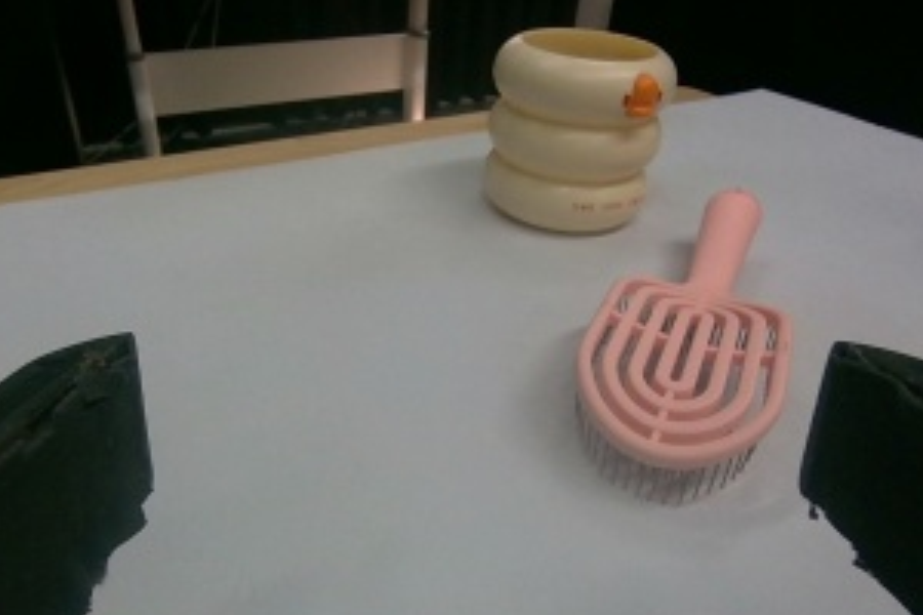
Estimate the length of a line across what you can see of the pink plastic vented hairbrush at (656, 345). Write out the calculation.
True span ≈ 8.2 cm
Endpoints: (583, 345), (789, 345)
Span in the image = 789 - 583 = 206 px
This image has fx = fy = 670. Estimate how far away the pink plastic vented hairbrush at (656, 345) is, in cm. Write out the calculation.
Depth = focal length · true span / span in the image = 670 · 8.2 / 206 = 26.7 cm
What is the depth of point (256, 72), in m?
1.77
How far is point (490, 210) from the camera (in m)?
0.42
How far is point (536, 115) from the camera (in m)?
0.37
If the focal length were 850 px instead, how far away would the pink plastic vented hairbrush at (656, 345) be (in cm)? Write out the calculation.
Depth = focal length · true span / span in the image = 850 · 8.2 / 206 = 33.8 cm
